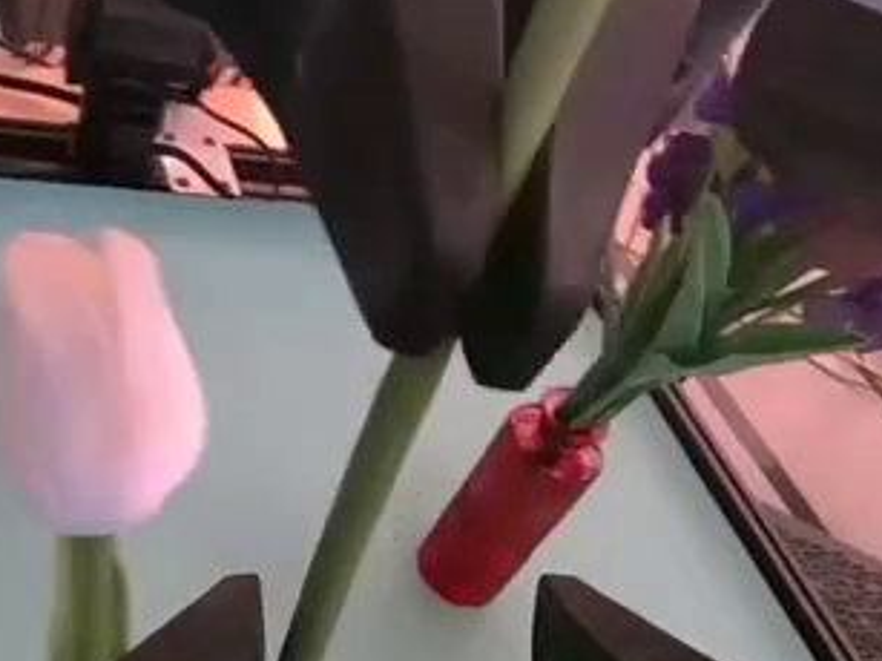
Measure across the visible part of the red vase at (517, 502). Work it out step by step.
Physical span ≈ 5.2 cm
Edge pixels: (471, 468), (554, 530)
Apparent span = sqrt((554 - 471)^2 + (530 - 468)^2) = 104 px
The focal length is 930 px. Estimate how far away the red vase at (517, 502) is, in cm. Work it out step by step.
Distance from the camera = focal length * physical span / apparent span = 930 * 5.2 / 104 = 46.5 cm
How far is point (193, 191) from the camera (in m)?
0.661
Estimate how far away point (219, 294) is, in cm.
61.6
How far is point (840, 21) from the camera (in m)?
0.141
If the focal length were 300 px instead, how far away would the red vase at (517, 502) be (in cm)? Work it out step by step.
Distance from the camera = focal length * physical span / apparent span = 300 * 5.2 / 104 = 15.0 cm
